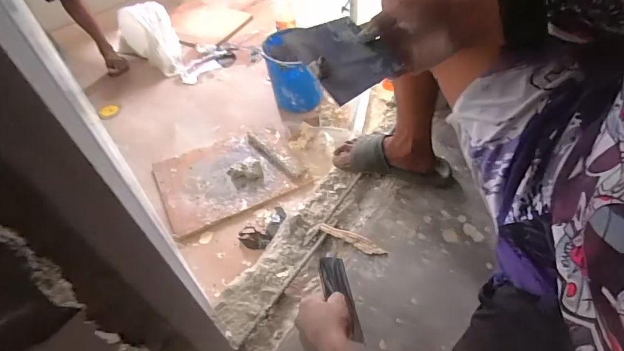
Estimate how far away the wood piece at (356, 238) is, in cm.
79.5
